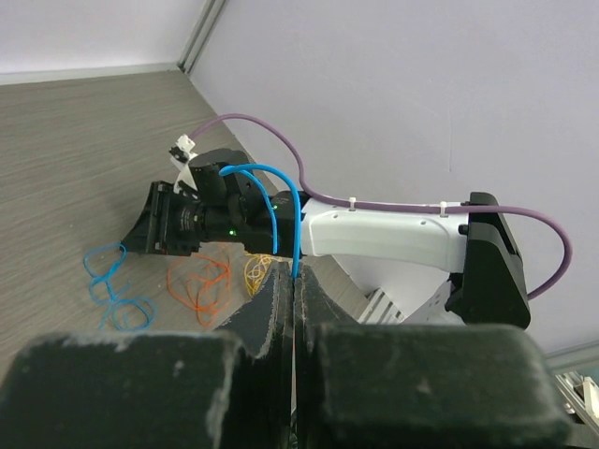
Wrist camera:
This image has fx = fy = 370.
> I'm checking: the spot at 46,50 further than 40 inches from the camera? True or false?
False
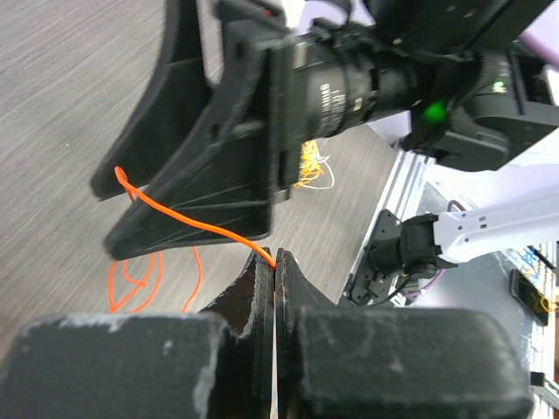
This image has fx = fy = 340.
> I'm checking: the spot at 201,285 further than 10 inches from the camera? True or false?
True
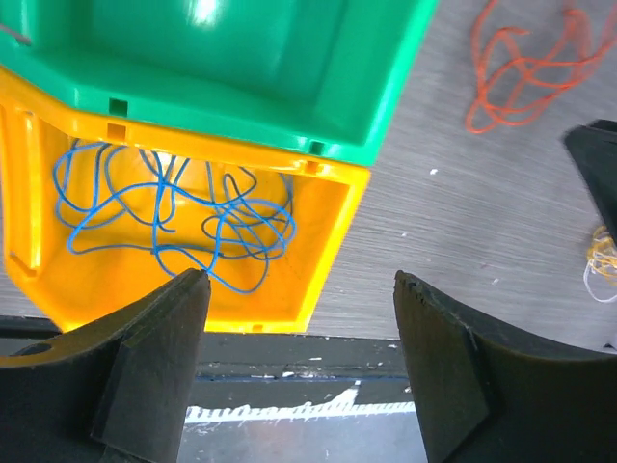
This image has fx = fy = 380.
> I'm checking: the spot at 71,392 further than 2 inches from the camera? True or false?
True
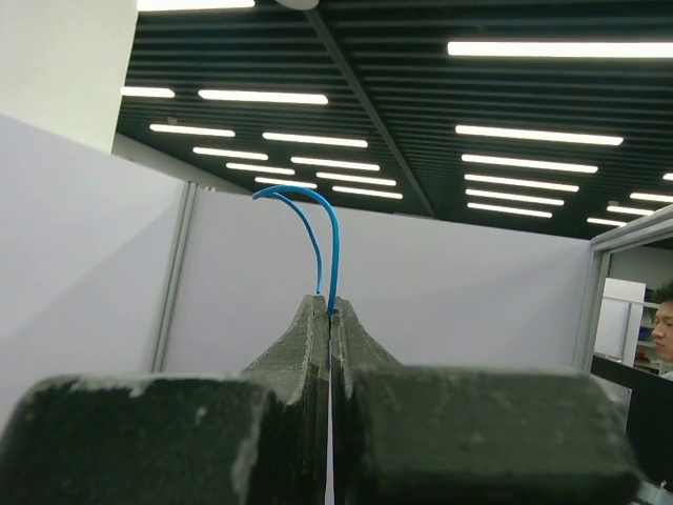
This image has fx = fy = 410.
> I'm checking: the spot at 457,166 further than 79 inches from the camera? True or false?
True
